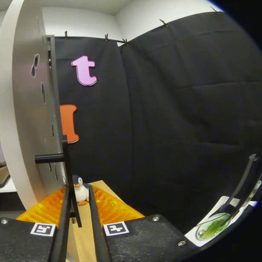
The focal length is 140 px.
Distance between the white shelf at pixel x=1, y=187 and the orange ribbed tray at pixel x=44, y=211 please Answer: Around 0.420 meters
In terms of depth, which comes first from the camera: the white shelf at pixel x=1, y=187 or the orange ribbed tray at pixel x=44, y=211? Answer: The orange ribbed tray
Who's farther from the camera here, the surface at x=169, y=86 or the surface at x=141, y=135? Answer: The surface at x=141, y=135
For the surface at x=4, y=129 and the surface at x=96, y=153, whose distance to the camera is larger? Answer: The surface at x=96, y=153
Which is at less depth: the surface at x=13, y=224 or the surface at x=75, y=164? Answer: The surface at x=13, y=224
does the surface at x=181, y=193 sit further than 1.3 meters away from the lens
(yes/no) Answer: No
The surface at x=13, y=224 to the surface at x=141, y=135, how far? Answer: Around 0.998 meters
